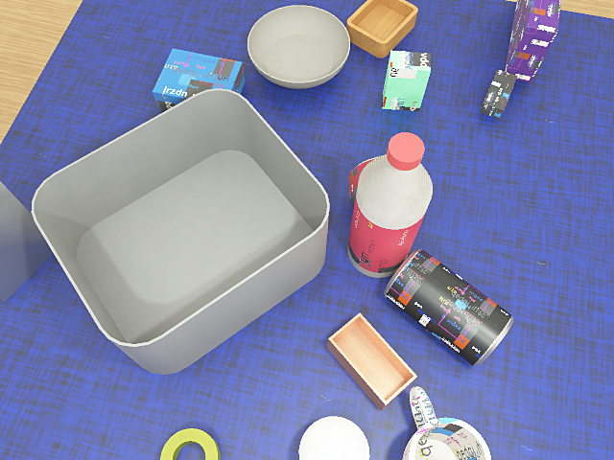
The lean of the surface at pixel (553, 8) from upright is 90°.
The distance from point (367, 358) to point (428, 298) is 3.7 inches.
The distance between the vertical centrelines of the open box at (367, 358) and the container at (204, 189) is 9.1 inches.
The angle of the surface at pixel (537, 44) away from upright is 0°.
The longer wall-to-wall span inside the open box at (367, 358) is 3.2 inches.
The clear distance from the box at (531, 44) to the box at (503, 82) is 0.3 inches.
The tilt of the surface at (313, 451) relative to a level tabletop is 39°.
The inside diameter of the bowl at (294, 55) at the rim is 5.2 inches.
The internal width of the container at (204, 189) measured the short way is 8.1 inches.
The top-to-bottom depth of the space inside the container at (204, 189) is 4.6 inches.
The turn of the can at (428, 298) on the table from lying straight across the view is 41°.
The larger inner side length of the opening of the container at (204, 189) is 9.5 inches.
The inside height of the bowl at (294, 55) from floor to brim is 1.3 inches.
